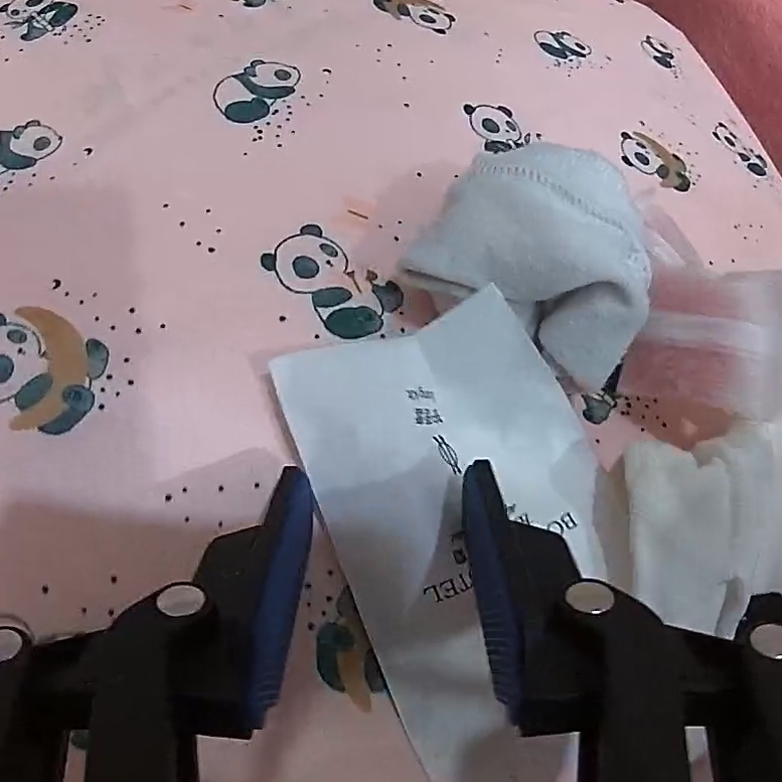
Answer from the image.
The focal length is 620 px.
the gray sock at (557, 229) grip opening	0.05 m
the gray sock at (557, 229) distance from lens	0.13 m
